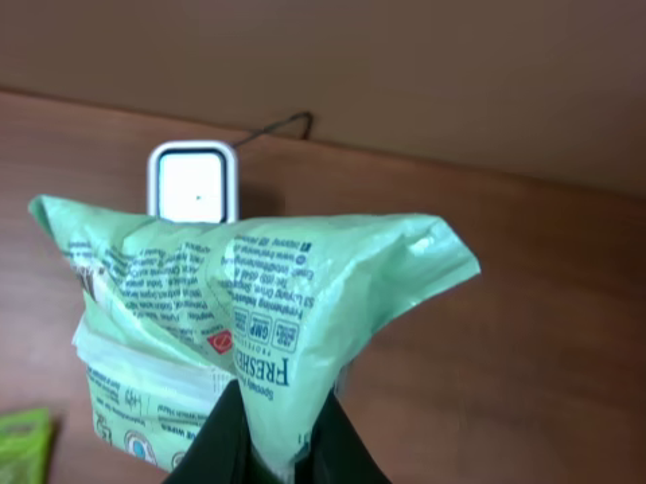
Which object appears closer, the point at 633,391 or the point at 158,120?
the point at 633,391

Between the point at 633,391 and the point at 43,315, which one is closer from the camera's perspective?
the point at 43,315

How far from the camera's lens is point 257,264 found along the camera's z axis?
82mm

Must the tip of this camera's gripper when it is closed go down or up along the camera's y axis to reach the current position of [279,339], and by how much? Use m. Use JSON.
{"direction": "up", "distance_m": 0.018}

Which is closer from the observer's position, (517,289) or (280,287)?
(280,287)

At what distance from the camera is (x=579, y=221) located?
544 mm

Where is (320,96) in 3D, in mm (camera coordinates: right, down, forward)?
(-3, -155, 464)

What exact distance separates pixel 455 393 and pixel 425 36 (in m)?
0.34

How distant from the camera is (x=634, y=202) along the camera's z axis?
1.844ft

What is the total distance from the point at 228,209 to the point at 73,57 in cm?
25.7

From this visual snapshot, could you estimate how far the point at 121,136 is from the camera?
528 mm

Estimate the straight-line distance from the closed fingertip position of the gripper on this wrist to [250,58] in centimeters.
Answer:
40.2

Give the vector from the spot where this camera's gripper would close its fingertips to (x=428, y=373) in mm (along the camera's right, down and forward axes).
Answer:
(116, 100, 363)

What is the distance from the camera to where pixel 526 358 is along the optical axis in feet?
1.56

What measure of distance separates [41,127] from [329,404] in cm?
59.8

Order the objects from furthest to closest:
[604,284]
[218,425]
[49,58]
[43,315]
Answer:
[604,284] → [49,58] → [43,315] → [218,425]

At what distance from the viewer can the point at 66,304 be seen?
442 mm

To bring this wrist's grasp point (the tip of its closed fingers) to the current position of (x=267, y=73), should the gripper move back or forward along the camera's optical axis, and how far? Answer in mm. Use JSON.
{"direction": "forward", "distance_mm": 350}

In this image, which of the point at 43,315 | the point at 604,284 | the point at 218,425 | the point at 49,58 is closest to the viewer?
the point at 218,425

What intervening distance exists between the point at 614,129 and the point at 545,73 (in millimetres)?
111

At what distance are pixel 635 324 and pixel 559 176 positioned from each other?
0.594 feet

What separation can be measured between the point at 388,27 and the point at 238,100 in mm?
191

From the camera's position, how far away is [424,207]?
1.739ft

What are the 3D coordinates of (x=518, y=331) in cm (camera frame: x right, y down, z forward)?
(20.7, 9.5, 48.4)

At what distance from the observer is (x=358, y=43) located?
0.39 meters

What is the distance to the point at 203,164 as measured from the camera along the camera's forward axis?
0.43m

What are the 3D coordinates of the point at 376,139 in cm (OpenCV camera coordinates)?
(6.1, -12.1, 52.2)
